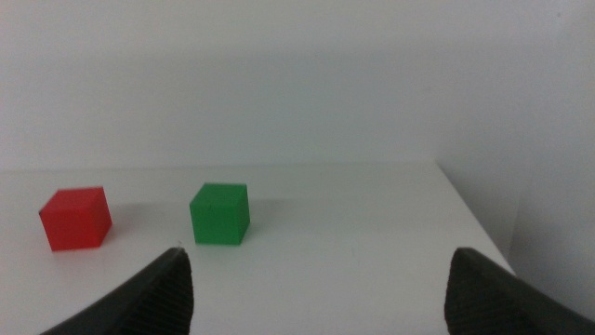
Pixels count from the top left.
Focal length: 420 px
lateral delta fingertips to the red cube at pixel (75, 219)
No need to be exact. left 24cm
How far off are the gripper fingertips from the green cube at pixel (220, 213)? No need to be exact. 34cm
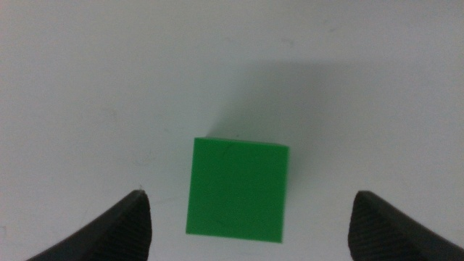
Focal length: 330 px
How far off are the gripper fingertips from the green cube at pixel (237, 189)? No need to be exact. 5cm
